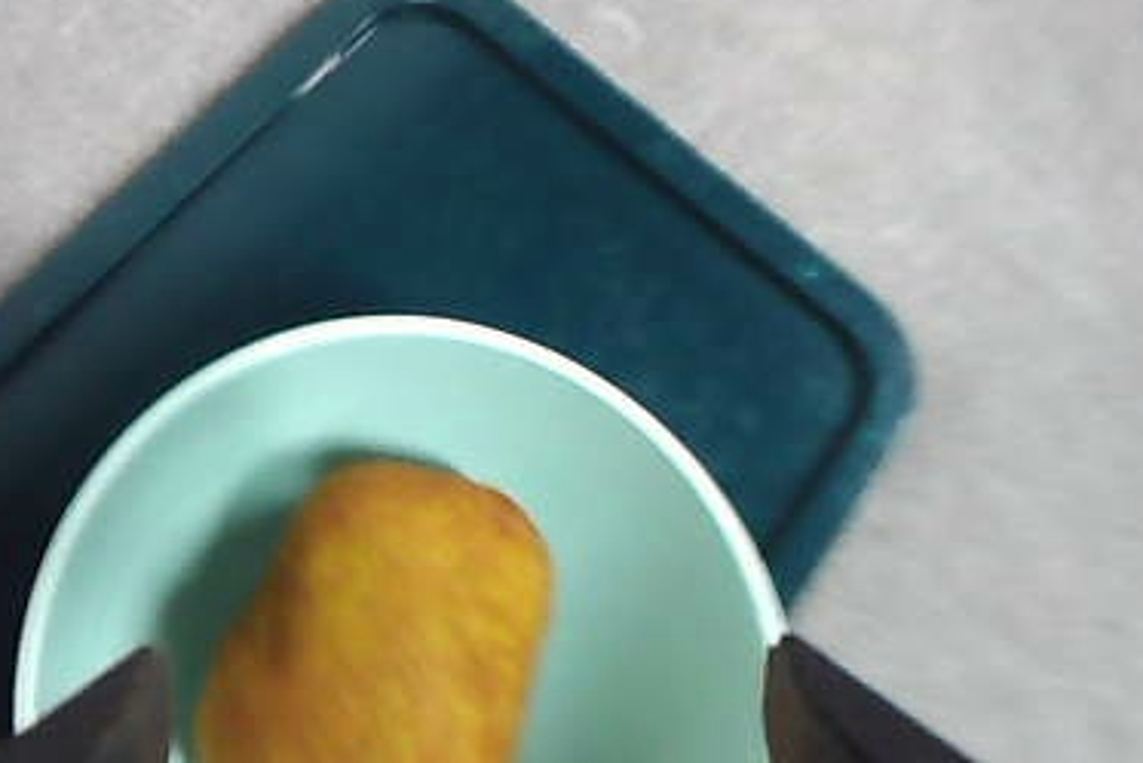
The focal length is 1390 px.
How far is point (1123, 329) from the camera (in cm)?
35.0
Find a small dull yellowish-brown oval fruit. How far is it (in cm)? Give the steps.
Pixel: (381, 669)
Edges: (244, 612), (523, 732)
Span in pixels = sqrt((523 - 244)^2 + (732 - 612)^2) = 304 px
Actual span ≈ 5.2 cm
Depth = focal length * actual span / span in pixels = 1390 * 5.2 / 304 = 23.8 cm
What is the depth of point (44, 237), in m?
0.29
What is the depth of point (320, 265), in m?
0.30
